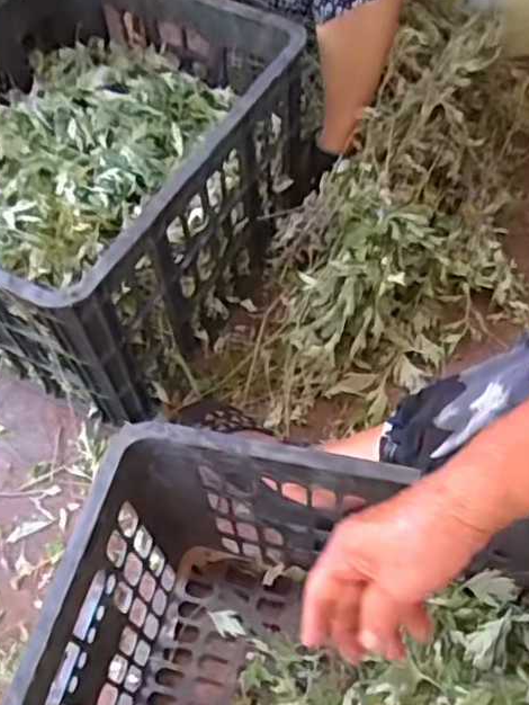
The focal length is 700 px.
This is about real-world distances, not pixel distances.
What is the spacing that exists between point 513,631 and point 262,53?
0.723 metres

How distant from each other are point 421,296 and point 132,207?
381 mm

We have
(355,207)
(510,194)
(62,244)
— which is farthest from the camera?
(510,194)

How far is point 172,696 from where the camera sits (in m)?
0.671

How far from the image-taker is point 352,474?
1.710 feet

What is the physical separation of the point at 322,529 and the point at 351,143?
0.529 meters

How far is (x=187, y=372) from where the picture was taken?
87.9cm

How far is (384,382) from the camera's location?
879 millimetres

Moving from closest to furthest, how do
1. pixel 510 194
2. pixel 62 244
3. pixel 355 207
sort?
pixel 62 244, pixel 355 207, pixel 510 194

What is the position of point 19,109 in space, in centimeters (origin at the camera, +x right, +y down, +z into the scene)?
(-29.6, -28.7, 92.0)

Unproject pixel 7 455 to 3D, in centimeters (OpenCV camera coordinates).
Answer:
(-31.5, 13.1, 86.4)

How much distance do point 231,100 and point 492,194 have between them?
1.219 ft

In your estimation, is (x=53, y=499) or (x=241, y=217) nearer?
(x=53, y=499)

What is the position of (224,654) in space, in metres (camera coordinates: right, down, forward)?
(-0.042, 0.316, 0.695)

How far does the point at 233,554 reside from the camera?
0.745m

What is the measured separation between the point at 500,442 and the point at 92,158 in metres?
0.673

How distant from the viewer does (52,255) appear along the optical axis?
79.3 cm

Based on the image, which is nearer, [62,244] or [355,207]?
[62,244]

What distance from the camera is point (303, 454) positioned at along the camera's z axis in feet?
1.746

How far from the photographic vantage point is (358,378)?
2.888 ft

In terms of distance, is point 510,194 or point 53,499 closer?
point 53,499

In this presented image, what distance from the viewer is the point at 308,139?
3.602ft

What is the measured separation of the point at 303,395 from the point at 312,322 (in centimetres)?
9.3
